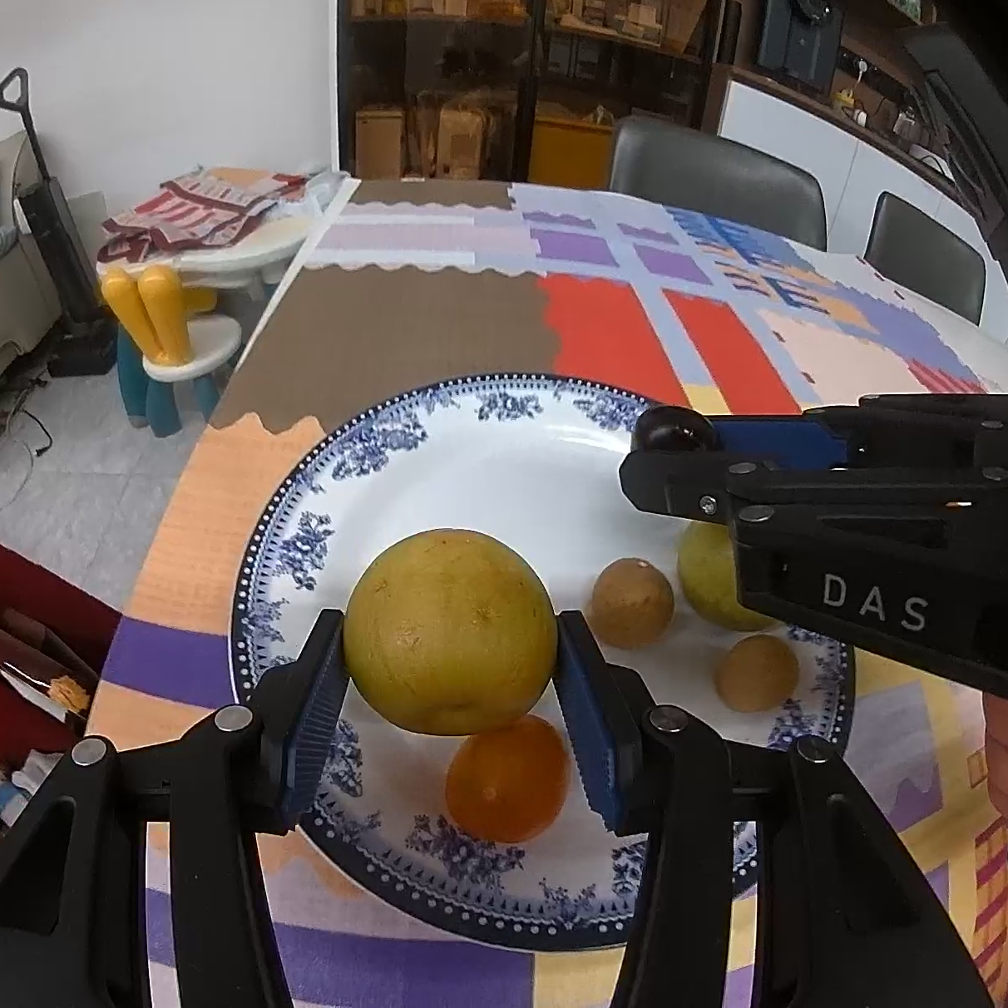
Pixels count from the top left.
### Could you tell me whether the large yellow fruit at column 448, row 619 would fit into a gap 2 cm wide?
A) Yes
B) No
B

### Kindly provide the distance between the large yellow fruit at column 448, row 619 and the small orange at column 508, row 773.
A) 2.1 cm
B) 4.1 cm
B

